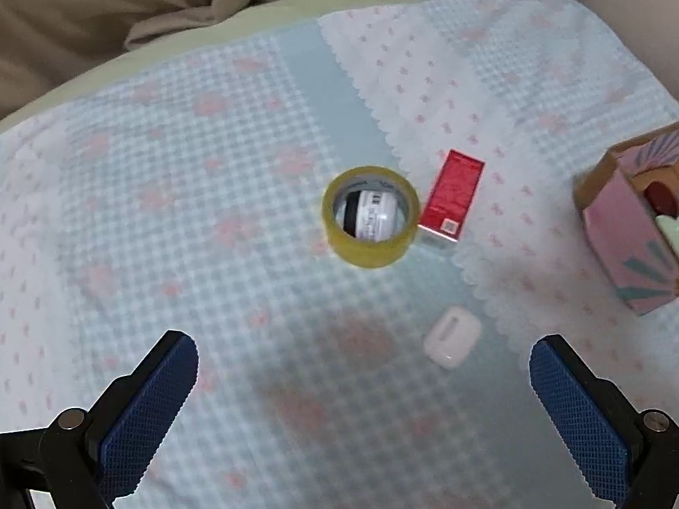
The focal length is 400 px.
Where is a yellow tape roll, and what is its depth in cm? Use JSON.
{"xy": [366, 255], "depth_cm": 37.4}
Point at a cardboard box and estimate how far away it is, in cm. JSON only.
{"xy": [678, 156], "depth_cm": 44.7}
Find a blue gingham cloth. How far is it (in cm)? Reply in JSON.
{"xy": [338, 499], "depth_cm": 27.8}
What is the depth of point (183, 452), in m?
0.288
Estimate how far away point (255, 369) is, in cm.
33.4
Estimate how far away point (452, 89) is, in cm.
52.1
